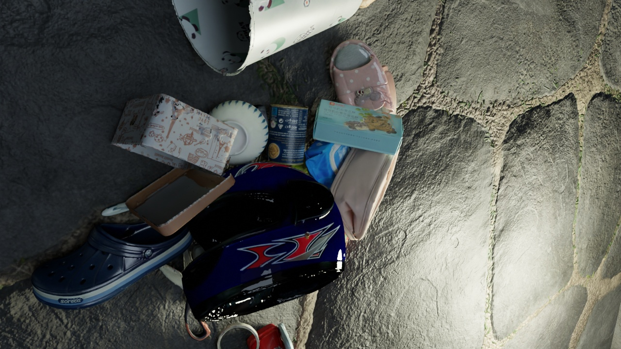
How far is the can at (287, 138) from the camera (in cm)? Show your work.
Opposite edges: (289, 105), (284, 164)
Actual size across the line of sight ≈ 11.4 cm
Apparent size = √((289 − 284)² + (164 − 105)²) = 59 px
Focal length ≈ 450 px
Depth = focal length × actual size ÷ apparent size = 450 × 11.4 ÷ 59 = 86.9 cm
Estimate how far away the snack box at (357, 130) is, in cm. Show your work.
Opposite edges: (315, 118), (402, 136)
Actual size across the line of sight ≈ 17.8 cm
Apparent size = √((402 − 315)² + (136 − 118)²) = 89 px
Depth = focal length × actual size ÷ apparent size = 450 × 17.8 ÷ 89 = 90.0 cm
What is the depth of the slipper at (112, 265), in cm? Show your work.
Opposite edges: (54, 306), (186, 226)
Actual size across the line of sight ≈ 24.7 cm
Apparent size = √((186 − 54)² + (306 − 226)²) = 154 px
Depth = focal length × actual size ÷ apparent size = 450 × 24.7 ÷ 154 = 72.2 cm
